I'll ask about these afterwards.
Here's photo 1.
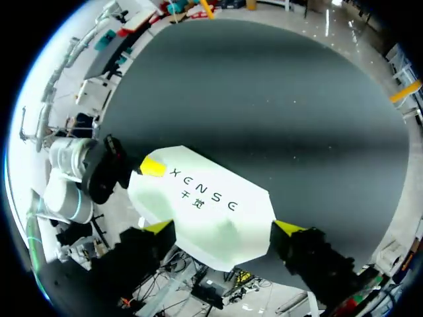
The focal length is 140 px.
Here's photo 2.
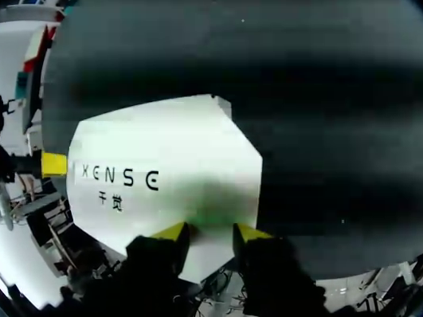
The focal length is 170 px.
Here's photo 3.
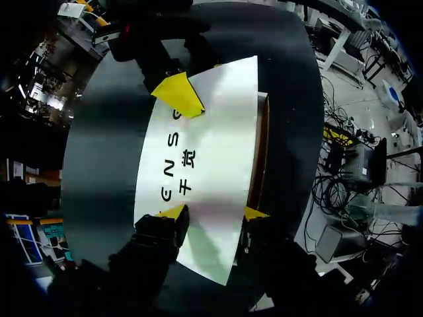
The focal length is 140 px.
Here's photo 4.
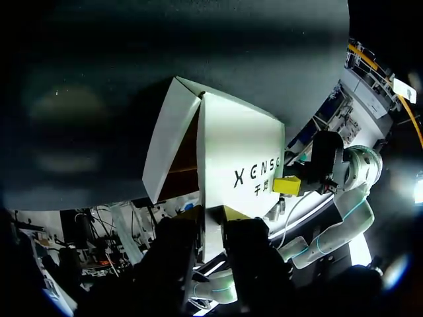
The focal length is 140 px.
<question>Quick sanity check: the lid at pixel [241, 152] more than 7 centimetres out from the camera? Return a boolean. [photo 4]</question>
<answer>true</answer>
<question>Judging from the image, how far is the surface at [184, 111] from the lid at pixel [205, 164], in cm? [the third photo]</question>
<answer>About 4.8 centimetres apart.</answer>
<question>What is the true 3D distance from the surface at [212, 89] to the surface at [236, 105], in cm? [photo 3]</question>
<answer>3.0 centimetres</answer>
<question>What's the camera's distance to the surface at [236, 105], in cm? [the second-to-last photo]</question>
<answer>The depth is 10.0 centimetres.</answer>
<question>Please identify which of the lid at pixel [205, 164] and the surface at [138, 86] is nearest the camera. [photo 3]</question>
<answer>The lid at pixel [205, 164] is nearer the lens.</answer>
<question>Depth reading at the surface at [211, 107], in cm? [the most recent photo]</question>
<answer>About 8.7 centimetres from the camera.</answer>
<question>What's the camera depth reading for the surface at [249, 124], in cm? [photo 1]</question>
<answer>27.4 centimetres from the camera.</answer>
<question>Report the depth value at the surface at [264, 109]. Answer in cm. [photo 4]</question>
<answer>The depth is 22.3 centimetres.</answer>
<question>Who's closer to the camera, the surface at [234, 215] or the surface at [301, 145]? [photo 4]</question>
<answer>The surface at [234, 215] is the nearer one.</answer>
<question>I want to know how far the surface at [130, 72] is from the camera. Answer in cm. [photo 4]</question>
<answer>Depth: 7.4 centimetres.</answer>
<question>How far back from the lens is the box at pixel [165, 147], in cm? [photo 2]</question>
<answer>About 13.0 centimetres from the camera.</answer>
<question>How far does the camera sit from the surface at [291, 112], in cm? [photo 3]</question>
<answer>It's roughly 17.0 centimetres from the lens.</answer>
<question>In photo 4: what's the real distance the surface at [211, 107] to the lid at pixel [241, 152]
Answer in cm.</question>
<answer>Best guess: 5.1 centimetres.</answer>
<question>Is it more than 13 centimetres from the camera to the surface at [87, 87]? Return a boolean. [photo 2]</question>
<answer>true</answer>
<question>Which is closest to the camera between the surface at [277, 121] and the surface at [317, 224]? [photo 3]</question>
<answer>the surface at [277, 121]</answer>
